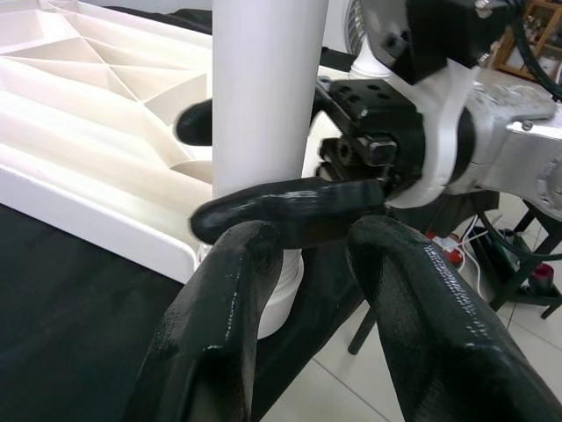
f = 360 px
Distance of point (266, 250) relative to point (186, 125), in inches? ~4.8 inches
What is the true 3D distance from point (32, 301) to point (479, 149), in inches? ~10.1 inches
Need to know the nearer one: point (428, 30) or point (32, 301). point (428, 30)
